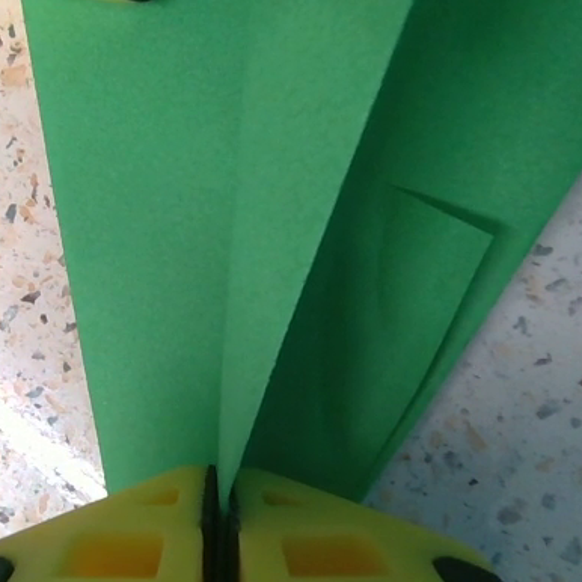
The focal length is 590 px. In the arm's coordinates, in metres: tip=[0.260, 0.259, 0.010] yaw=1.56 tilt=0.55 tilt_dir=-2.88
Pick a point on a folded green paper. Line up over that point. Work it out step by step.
Folded green paper: at (165, 288)
Spot straight below the gripper: (220, 496)
Gap right in the picture: about -0.008 m
Gap up in the picture: about 0.033 m
Picture right, in the arm's axes = (cos(yaw), sin(yaw)) = (cos(1.56), sin(1.56)) = (0.011, 1.000)
Picture up, in the arm's axes = (-sin(yaw), cos(yaw)) = (-1.000, 0.011)
Move = gap right * picture right + gap up * picture up = -0.008 * (0.011, 1.000) + 0.033 * (-1.000, 0.011) = (-0.033, -0.008) m
New position = tip + move = (0.260, 0.259) + (-0.033, -0.008) = (0.227, 0.251) m
Length of the move = sqrt((-0.033)^2 + (-0.008)^2) = 0.034 m
Lined up to begin with (within 0.02 m)? 0.034 >= 0.02, so no
